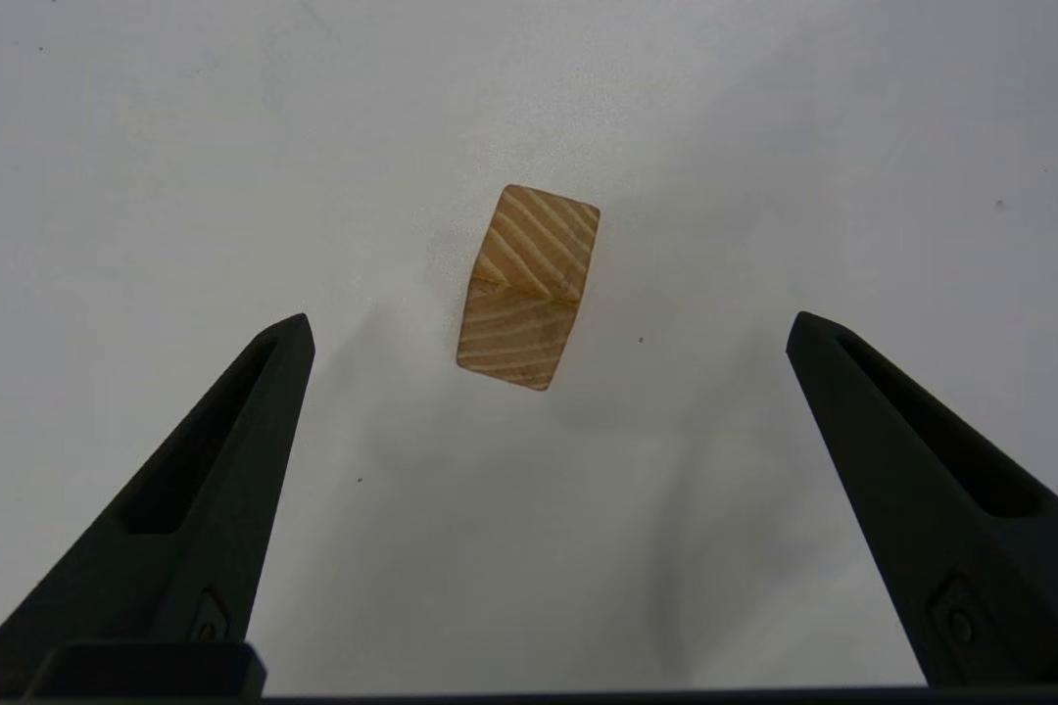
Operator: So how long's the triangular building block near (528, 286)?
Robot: 1.9 inches
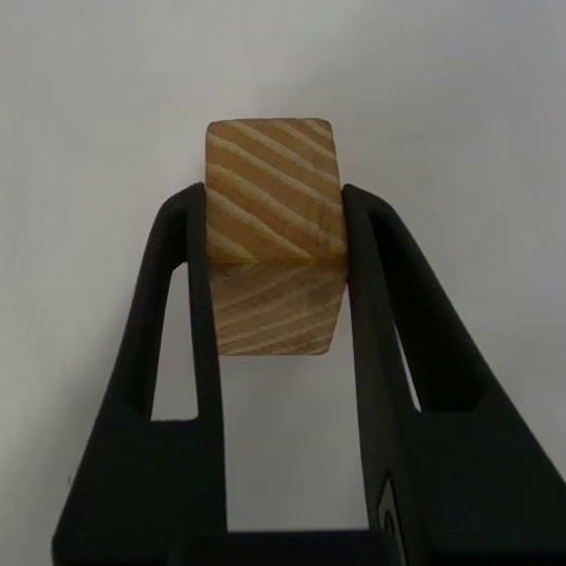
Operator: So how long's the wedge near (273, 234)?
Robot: 1.9 inches
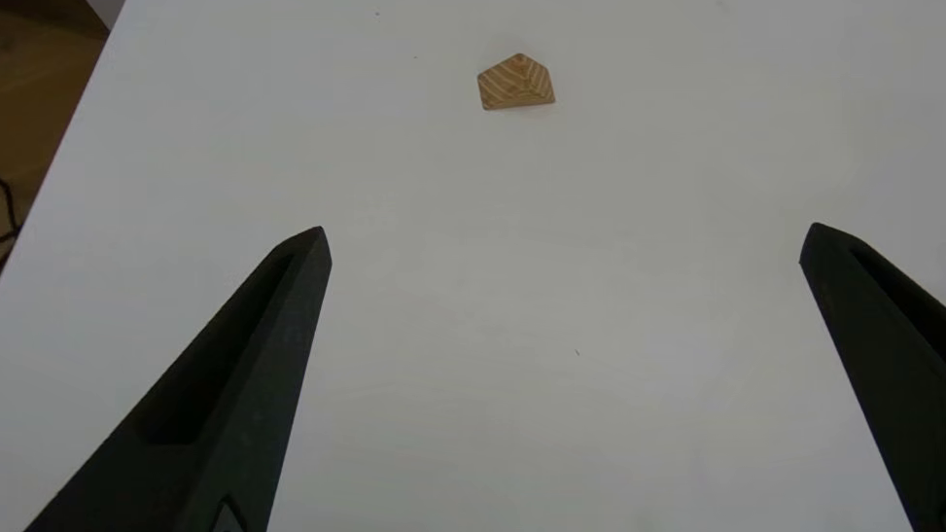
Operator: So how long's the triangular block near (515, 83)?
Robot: 1.8 inches
